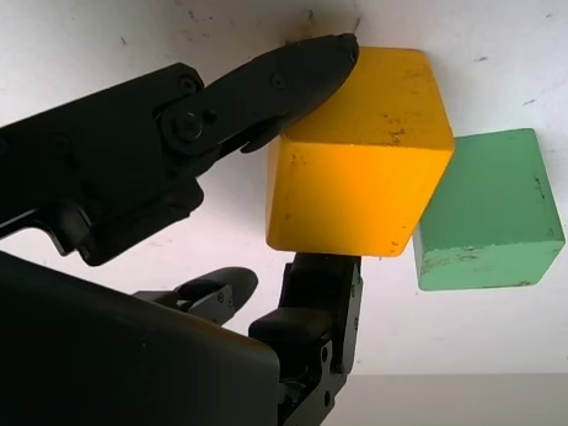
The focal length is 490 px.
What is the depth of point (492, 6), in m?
0.141
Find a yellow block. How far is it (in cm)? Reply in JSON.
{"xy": [357, 170], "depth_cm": 12.2}
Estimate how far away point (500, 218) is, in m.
0.175
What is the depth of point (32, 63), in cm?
17.2
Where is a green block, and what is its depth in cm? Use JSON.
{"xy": [488, 233], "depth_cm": 17.4}
